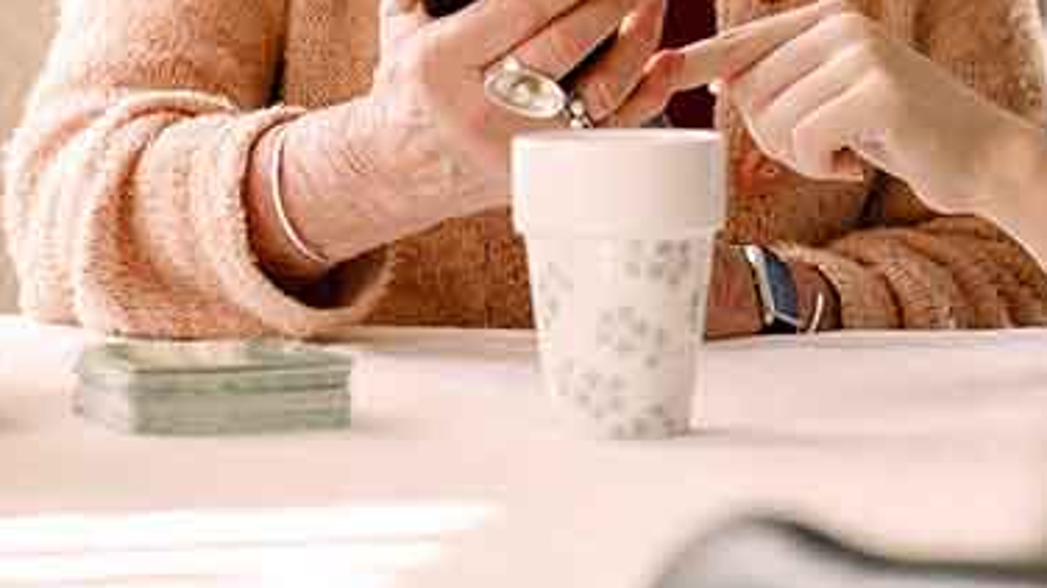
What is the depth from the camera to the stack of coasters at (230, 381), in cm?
131.7
